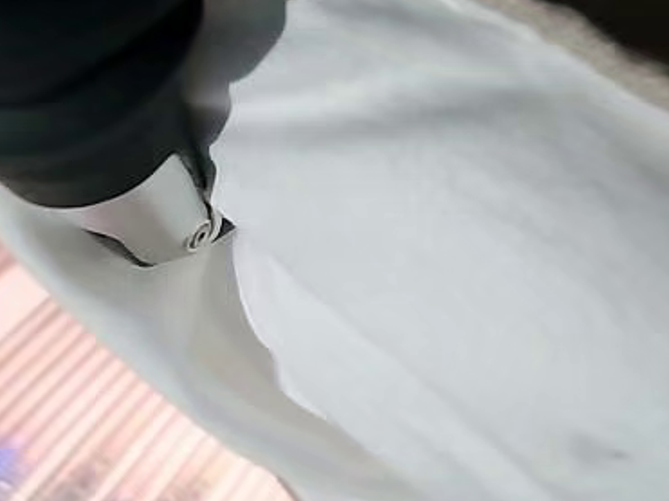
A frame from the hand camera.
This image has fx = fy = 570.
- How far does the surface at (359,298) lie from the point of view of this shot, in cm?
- 8.5 centimetres
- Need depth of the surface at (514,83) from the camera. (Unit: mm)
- 70 millimetres
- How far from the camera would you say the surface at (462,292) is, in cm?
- 7.7 centimetres
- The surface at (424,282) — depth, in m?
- 0.078 metres
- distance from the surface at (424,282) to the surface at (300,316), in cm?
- 2.7 centimetres
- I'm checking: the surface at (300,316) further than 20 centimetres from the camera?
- nope
